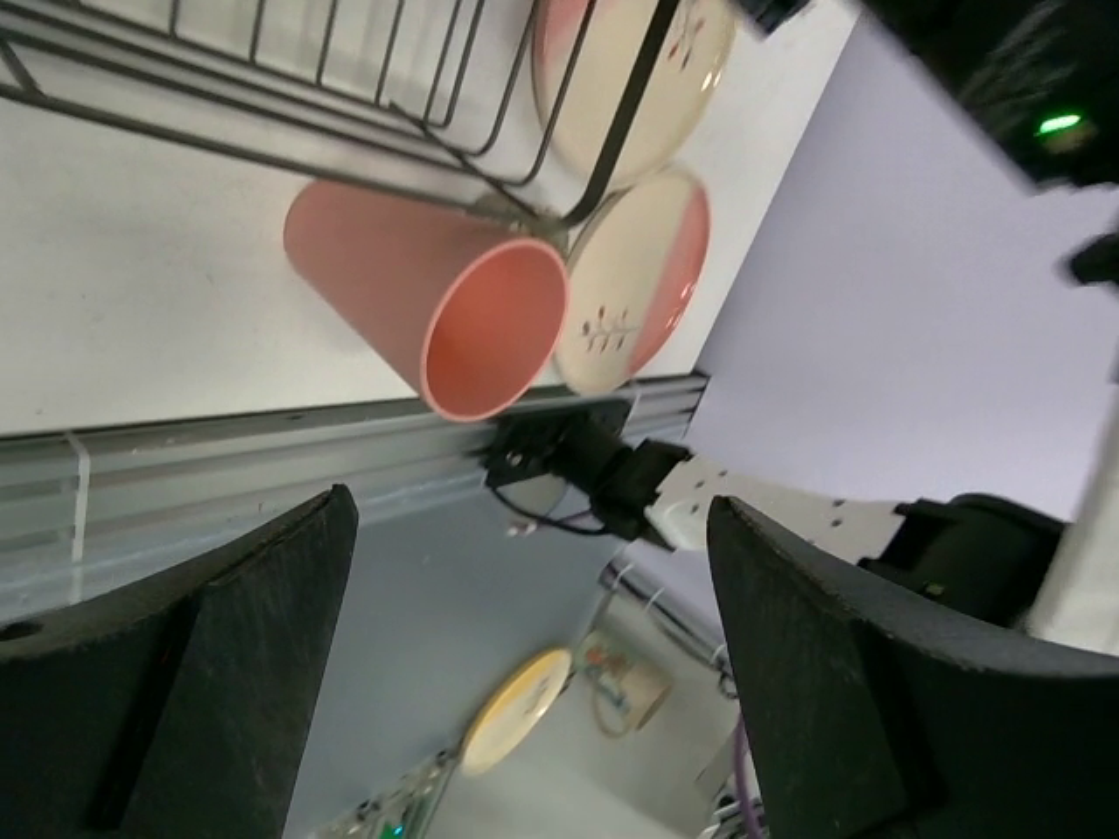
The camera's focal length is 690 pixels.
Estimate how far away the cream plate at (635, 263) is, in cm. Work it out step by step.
Real span: about 20.8 cm
Opposite edges: (583, 393), (674, 168)
Apparent span = sqrt((674 - 583)^2 + (393 - 168)^2) = 243 px
Depth = focal length * real span / apparent span = 690 * 20.8 / 243 = 59.1 cm
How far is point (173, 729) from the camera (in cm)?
8.0
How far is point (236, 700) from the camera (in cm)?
9.6
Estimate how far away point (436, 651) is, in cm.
69.6
